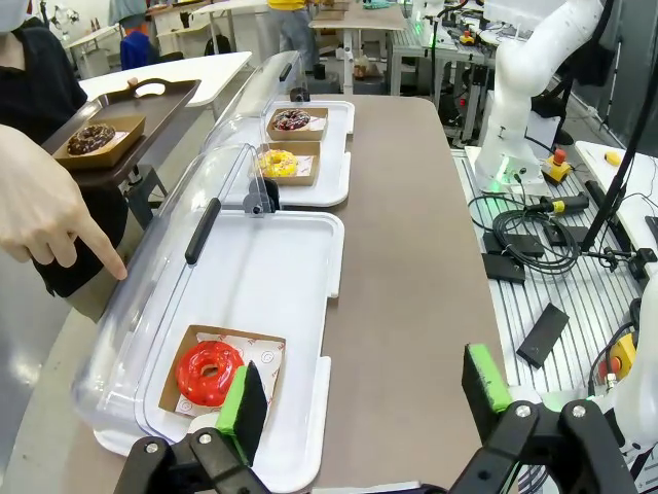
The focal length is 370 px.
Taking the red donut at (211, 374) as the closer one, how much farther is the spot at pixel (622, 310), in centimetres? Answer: 26.5
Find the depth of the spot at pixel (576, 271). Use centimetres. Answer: 79.2
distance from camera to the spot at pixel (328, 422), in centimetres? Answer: 43.2
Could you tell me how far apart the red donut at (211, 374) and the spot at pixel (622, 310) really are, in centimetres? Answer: 91.4
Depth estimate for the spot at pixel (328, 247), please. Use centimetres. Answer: 63.3
